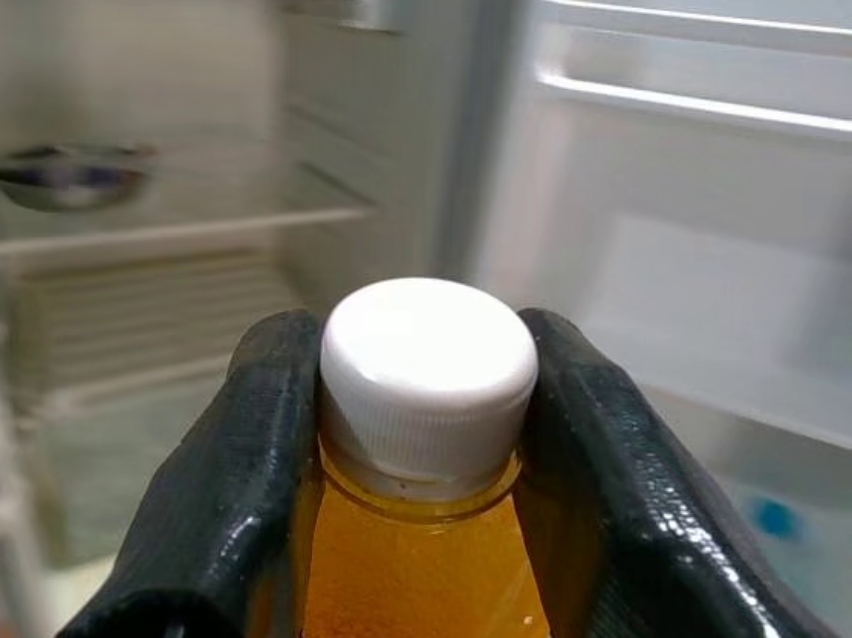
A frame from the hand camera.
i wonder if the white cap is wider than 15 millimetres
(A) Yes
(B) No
A
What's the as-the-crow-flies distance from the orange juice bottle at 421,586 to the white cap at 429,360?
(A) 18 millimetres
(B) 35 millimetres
B
